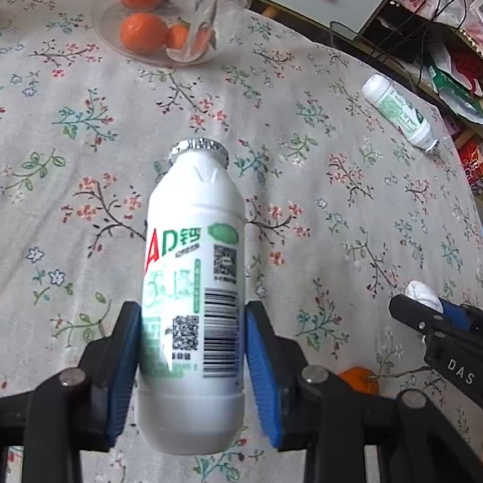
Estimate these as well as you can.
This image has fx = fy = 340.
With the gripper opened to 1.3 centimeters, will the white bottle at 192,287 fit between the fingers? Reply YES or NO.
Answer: NO
